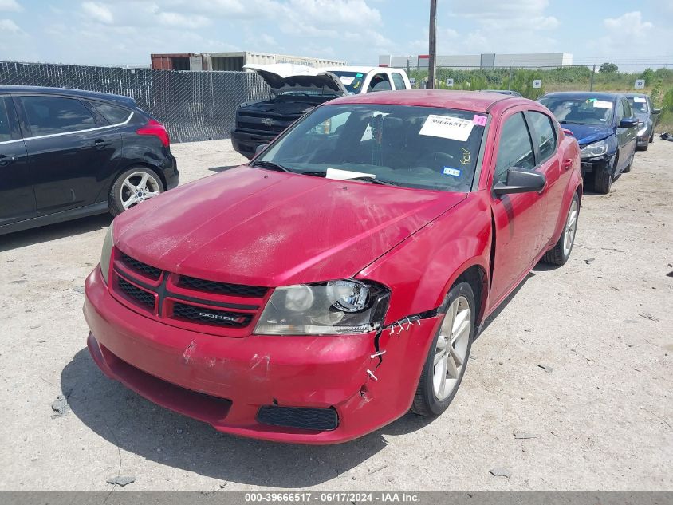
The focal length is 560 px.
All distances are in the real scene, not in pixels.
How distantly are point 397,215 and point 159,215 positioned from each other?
1347 millimetres

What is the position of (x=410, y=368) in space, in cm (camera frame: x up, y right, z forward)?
(-53, 34, 259)

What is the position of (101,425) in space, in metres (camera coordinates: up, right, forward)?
(-0.91, -1.24, 2.97)

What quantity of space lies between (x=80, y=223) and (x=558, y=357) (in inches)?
222

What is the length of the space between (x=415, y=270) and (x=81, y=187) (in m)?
4.81

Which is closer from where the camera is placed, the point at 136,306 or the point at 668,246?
the point at 136,306

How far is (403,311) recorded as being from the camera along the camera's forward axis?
2.55m

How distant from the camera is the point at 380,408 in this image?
2524 millimetres

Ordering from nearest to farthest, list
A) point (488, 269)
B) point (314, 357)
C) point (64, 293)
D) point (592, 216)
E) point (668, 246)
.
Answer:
point (314, 357) < point (488, 269) < point (64, 293) < point (668, 246) < point (592, 216)

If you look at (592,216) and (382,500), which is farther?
(592,216)

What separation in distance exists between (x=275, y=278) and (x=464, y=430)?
139 cm

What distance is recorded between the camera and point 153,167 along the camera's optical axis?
22.7 feet

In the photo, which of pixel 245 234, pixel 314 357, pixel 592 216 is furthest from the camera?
pixel 592 216

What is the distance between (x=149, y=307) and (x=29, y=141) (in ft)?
13.4

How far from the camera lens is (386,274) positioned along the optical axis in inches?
99.4

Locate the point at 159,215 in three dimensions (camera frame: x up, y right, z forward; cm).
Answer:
(21, -100, 317)

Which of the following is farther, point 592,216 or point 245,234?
point 592,216

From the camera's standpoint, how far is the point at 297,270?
97.7 inches

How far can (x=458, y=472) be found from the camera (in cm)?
269

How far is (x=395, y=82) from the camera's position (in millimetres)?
12282

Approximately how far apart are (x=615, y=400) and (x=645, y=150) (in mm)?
14881

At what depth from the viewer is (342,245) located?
2.64 m

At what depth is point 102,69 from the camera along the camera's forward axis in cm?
1304
